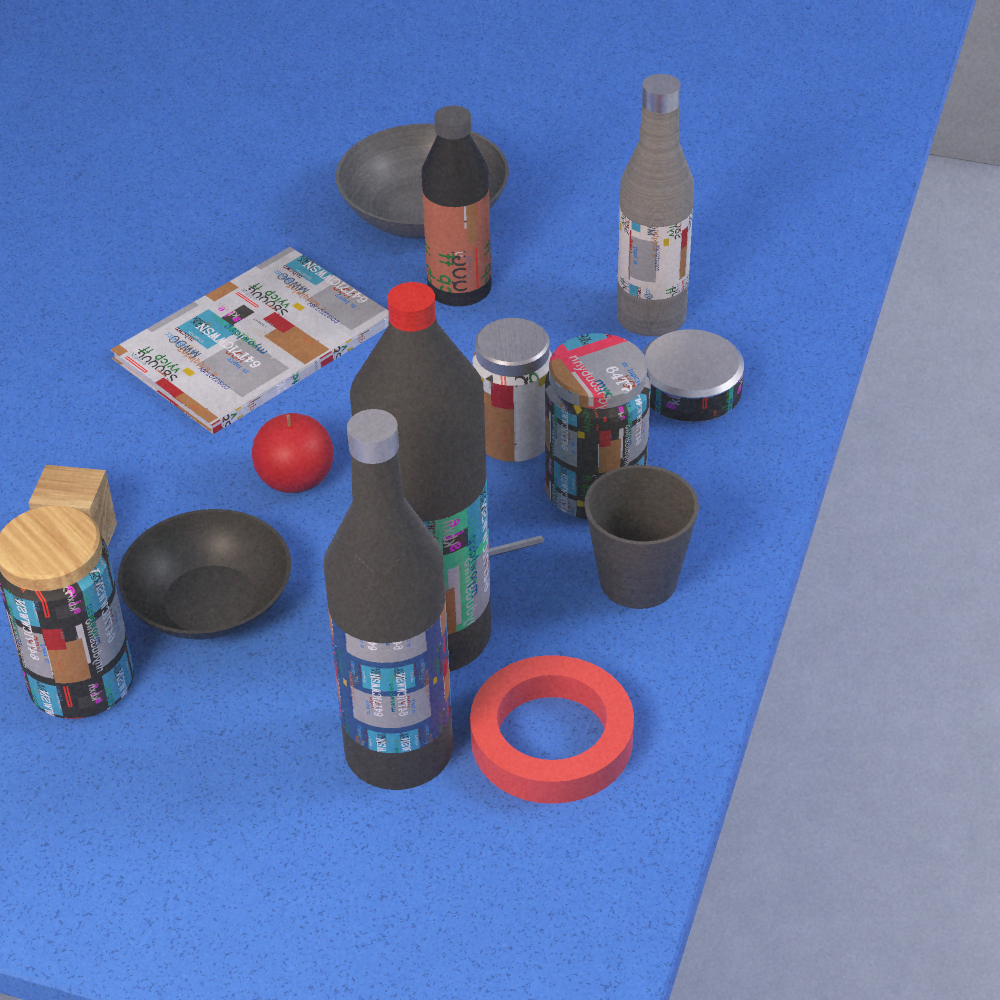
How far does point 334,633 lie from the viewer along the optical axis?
1318 millimetres

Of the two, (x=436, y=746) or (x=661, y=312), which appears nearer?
(x=436, y=746)

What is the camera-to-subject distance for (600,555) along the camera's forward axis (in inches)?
58.58

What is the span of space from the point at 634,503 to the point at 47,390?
1.703 ft

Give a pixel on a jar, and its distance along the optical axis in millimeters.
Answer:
[593, 415], 1502 millimeters

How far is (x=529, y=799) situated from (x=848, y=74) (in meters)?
0.95

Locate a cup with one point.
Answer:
[640,517]

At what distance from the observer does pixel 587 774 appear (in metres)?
1.38

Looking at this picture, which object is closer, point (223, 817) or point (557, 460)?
point (223, 817)

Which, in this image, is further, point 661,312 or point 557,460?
point 661,312

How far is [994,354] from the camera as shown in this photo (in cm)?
276.3

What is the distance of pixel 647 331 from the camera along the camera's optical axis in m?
1.74

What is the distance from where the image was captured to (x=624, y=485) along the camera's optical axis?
151.5cm

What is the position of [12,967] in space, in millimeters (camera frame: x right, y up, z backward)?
(-311, -298, -1302)

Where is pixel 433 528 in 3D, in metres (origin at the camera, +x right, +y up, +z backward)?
(-0.045, -0.019, -1.370)

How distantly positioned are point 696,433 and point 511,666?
30.9 cm

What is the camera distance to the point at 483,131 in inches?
77.47

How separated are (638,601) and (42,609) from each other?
432 millimetres

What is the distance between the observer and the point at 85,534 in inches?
54.07
